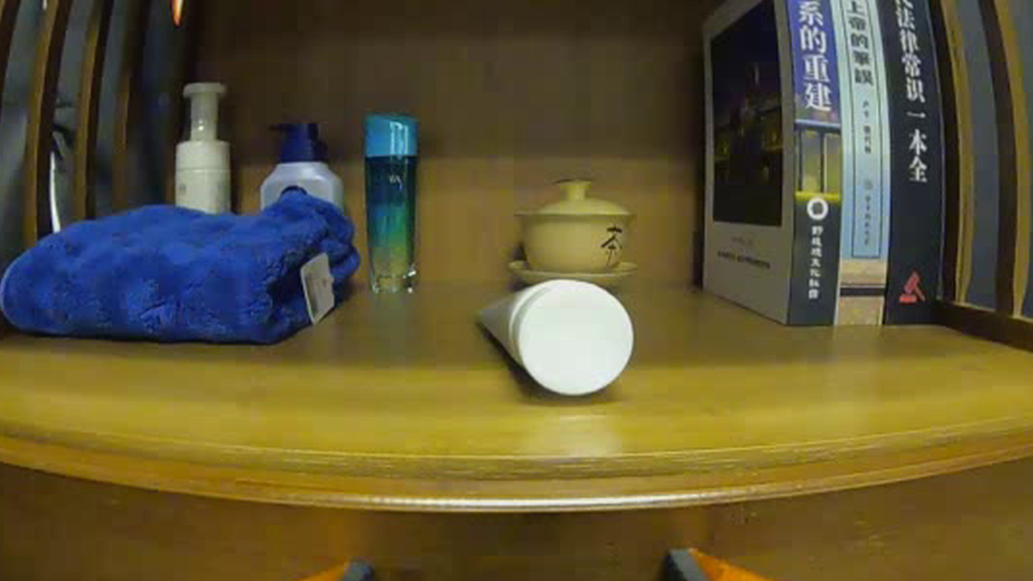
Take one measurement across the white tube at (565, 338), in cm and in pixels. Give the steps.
True size ≈ 4.1 cm
Opposite edges: (513, 366), (624, 307)
Size in the image = √((624 - 513)² + (366 - 307)²) = 126 px
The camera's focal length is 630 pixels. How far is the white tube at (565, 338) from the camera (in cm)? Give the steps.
Depth = focal length × true size / size in the image = 630 × 4.1 / 126 = 20.5 cm
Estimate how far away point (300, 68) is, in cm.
50.1
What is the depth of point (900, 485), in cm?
15.0
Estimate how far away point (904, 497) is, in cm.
15.0
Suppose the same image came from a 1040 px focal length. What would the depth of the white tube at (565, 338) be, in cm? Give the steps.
Depth = focal length × true size / size in the image = 1040 × 4.1 / 126 = 33.8 cm
